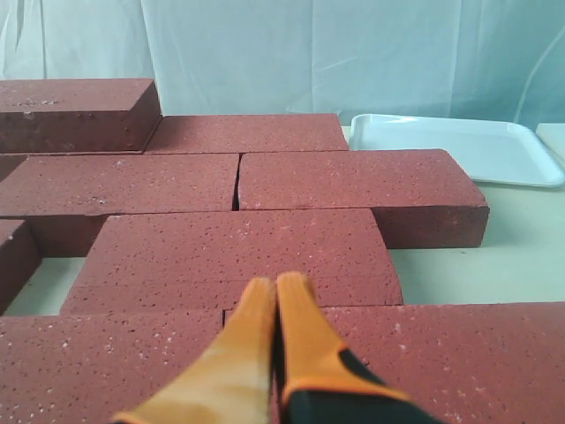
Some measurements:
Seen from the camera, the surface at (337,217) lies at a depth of 0.386 meters.
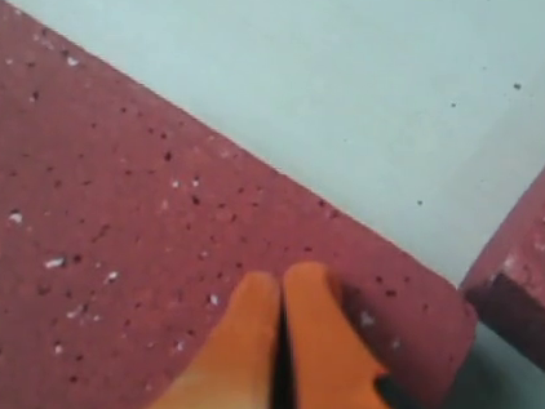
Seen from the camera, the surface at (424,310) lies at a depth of 0.124 meters.
